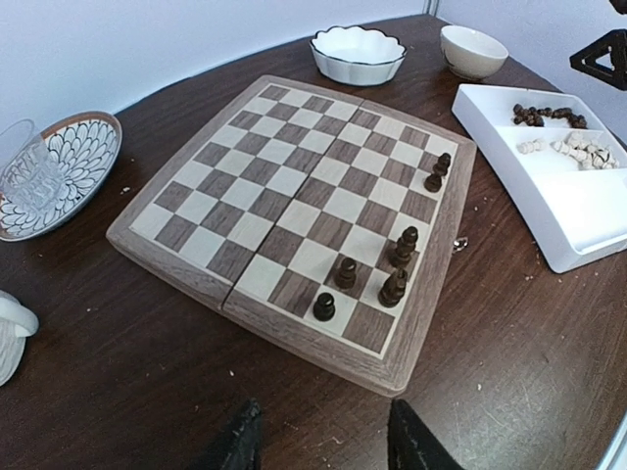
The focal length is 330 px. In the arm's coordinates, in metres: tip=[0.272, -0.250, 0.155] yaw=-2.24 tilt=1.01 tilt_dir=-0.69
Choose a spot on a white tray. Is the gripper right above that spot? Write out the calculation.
White tray: pixel (573, 208)
Where the gripper would land: (320, 428)
Offset right in the picture ≈ 0.310 m
Offset up in the picture ≈ 0.213 m
Picture right, in the arm's axes = (cos(yaw), sin(yaw)) = (cos(-2.24), sin(-2.24)) = (-0.620, -0.784)
Picture up, in the arm's axes = (-sin(yaw), cos(yaw)) = (0.784, -0.620)
Move = offset right · picture right + offset up · picture up = 0.310 · (-0.620, -0.784) + 0.213 · (0.784, -0.620) = (-0.025, -0.375) m
New position = tip + move = (0.272, -0.250) + (-0.025, -0.375) = (0.247, -0.625) m
Length of the move = √((-0.025)² + (-0.375)²) = 0.376 m
Lined up (within 0.02 m)? 0.376 ≥ 0.02, so no
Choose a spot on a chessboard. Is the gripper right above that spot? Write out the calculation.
Chessboard: pixel (301, 181)
Where the gripper would land: (320, 428)
Offset right in the picture ≈ -0.020 m
Offset up in the picture ≈ 0.204 m
Picture right, in the arm's axes = (cos(yaw), sin(yaw)) = (cos(-2.24), sin(-2.24)) = (-0.620, -0.784)
Picture up, in the arm's axes = (-sin(yaw), cos(yaw)) = (0.784, -0.620)
Move = offset right · picture right + offset up · picture up = -0.020 · (-0.620, -0.784) + 0.204 · (0.784, -0.620) = (0.172, -0.111) m
New position = tip + move = (0.272, -0.250) + (0.172, -0.111) = (0.444, -0.361) m
Length of the move = √(0.172² + (-0.111)²) = 0.205 m
Lined up (within 0.02 m)? 0.205 ≥ 0.02, so no
